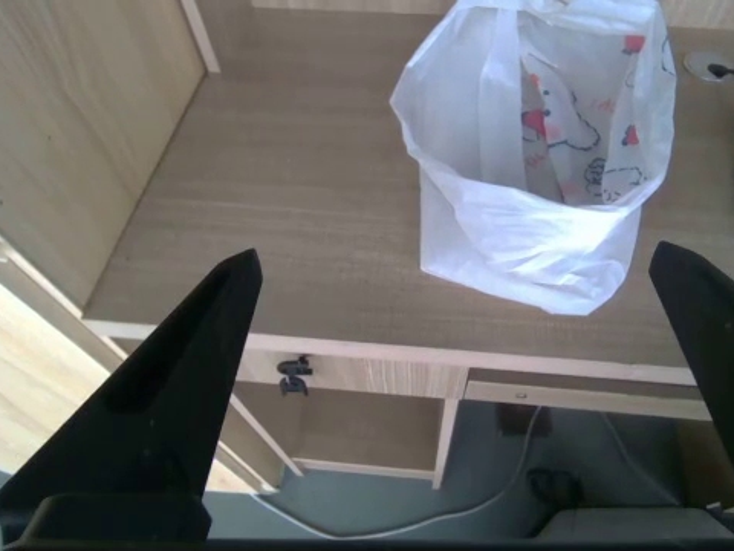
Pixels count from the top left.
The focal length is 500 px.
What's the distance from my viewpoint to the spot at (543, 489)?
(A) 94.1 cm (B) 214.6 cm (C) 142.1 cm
A
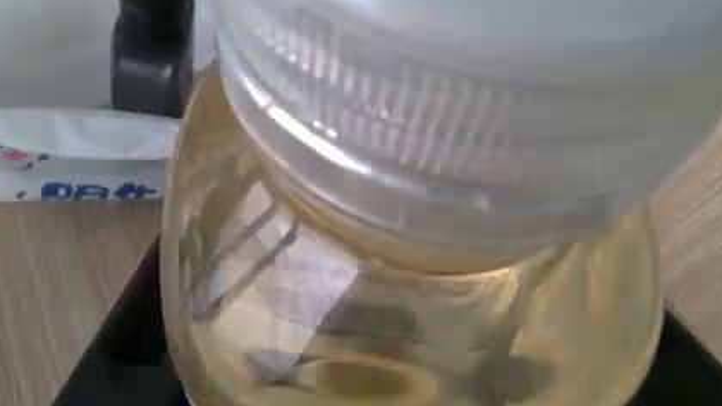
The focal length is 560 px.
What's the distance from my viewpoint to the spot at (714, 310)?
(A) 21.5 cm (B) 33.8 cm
B
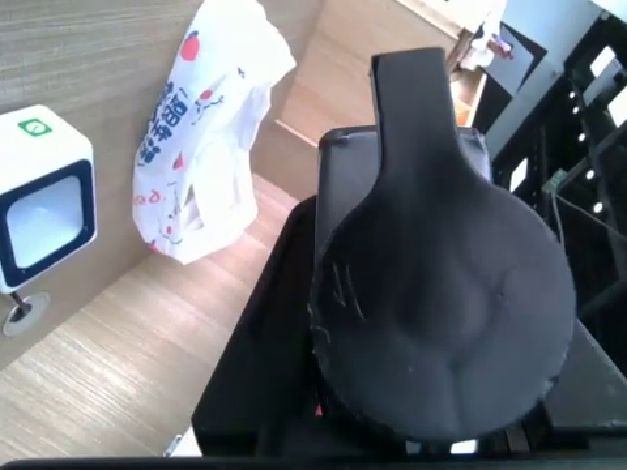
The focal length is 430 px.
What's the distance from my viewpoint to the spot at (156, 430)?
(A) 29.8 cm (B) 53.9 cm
B
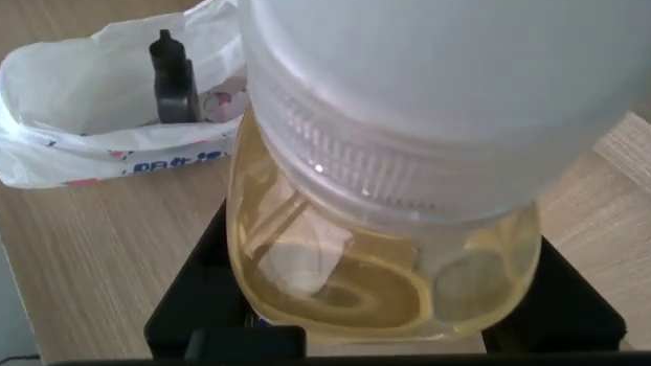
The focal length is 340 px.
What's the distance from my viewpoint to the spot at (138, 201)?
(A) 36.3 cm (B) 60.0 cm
A
